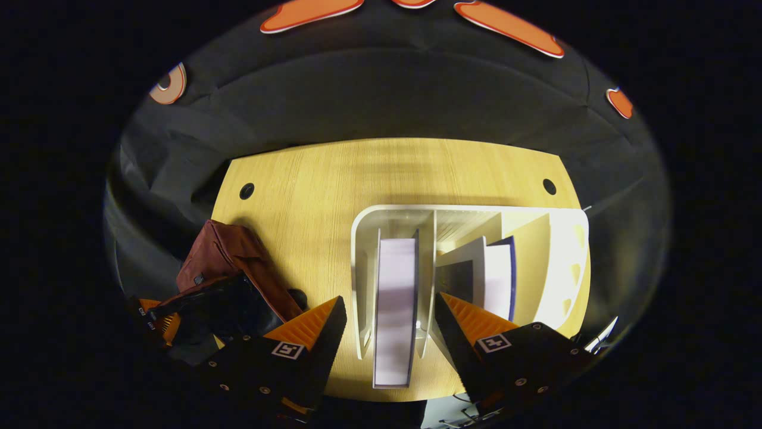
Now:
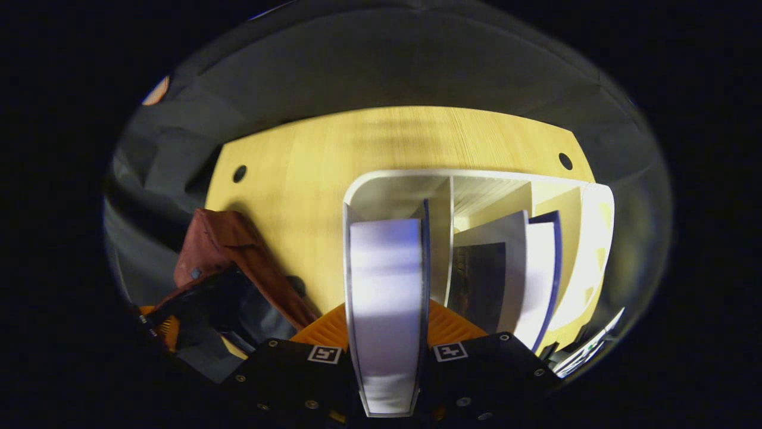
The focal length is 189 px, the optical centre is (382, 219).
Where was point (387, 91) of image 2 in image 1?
[387, 126]
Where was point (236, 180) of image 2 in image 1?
[243, 196]
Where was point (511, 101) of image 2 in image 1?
[498, 134]
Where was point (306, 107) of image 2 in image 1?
[314, 135]
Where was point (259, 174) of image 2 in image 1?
[266, 194]
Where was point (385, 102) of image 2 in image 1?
[385, 135]
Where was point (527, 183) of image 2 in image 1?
[498, 214]
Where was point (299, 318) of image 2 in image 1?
hidden
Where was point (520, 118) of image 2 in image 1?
[508, 148]
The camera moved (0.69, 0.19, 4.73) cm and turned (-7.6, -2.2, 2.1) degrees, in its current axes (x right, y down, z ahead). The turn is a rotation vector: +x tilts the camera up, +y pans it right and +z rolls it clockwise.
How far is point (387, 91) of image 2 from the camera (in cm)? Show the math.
In image 1: (387, 126)
Lens distortion: too large to triangulate
Depth ~ 27.6 cm
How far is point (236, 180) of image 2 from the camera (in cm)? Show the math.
In image 1: (243, 196)
Lens distortion: too large to triangulate
Depth ~ 37.7 cm
